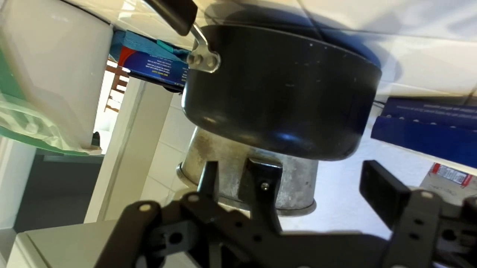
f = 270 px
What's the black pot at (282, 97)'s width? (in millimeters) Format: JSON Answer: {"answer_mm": 87}
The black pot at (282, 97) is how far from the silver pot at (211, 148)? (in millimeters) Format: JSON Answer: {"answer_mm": 82}
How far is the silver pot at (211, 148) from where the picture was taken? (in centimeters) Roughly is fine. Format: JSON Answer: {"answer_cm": 25}
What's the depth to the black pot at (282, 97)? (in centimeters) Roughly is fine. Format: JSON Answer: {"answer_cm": 20}
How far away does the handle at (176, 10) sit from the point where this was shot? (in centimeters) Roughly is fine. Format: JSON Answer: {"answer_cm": 19}
